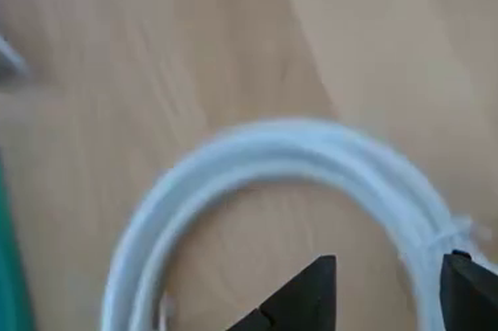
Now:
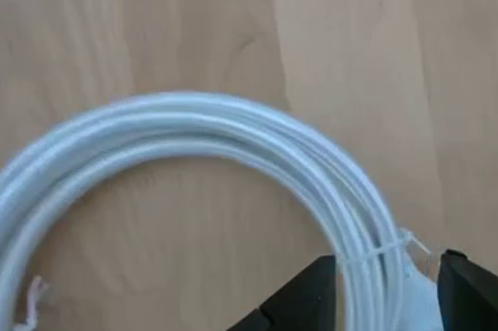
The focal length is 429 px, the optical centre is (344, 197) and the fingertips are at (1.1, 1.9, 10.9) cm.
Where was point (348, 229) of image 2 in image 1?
[404, 221]
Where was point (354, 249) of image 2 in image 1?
[412, 241]
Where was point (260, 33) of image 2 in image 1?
[297, 56]
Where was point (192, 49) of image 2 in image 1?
[247, 83]
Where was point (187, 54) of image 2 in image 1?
[243, 85]
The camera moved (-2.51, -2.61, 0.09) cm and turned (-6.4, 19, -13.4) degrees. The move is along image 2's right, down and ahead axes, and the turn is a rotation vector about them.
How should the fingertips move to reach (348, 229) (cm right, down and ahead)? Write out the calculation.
Match in image 1: (404, 221)
Lens distortion: small
Without the rotation = (404, 221) rotated by (6.4, -19, 13.4) degrees = (260, 170)
Parallax in x = 260 − 348 = -88 px
Pixels from centre = 260 − 344 = -84 px
Depth = (focal length × move right − pixels from centre × move ahead) ÷ parallax = (429 × (-2.51) − (-84) × 0.09) ÷ (-88) = (-1076.79 − (-7.56)) ÷ (-88) = -1069.23 ÷ (-88) = 12.2 cm
Right of the camera = (x − centre x) × depth ÷ focal length = (348 − 344) × 12.2 ÷ 429 = 0.1 cm
Down from the camera = (y − centre y) × depth ÷ focal length = (229 − 197) × 12.2 ÷ 429 = 0.9 cm
From the fingertips = (right, down, depth) − fingertips = (0.1, 0.9, 12.2) − (1.1, 1.9, 10.9) = (-1.0, -1.0, 1.3) cm
Is that point where the fingertips would close? no
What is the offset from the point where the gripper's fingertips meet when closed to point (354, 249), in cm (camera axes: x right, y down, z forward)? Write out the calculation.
Match in image 1: (412, 241)
Lens distortion: small
Without the rotation = (412, 241) rotated by (6.4, -19, 13.4) degrees = (263, 191)
Parallax in x = 263 − 354 = -91 px
Pixels from centre = 263 − 344 = -81 px
Depth = (focal length × move right − pixels from centre × move ahead) ÷ parallax = (429 × (-2.51) − (-81) × 0.09) ÷ (-91) = (-1076.79 − (-7.29)) ÷ (-91) = -1069.5 ÷ (-91) = 11.8 cm
Right of the camera = (x − centre x) × depth ÷ focal length = (354 − 344) × 11.8 ÷ 429 = 0.3 cm
Down from the camera = (y − centre y) × depth ÷ focal length = (249 − 197) × 11.8 ÷ 429 = 1.4 cm
From the fingertips = (right, down, depth) − fingertips = (0.3, 1.4, 11.8) − (1.1, 1.9, 10.9) = (-0.8, -0.5, 0.9) cm
Is that point where the fingertips would close? maybe
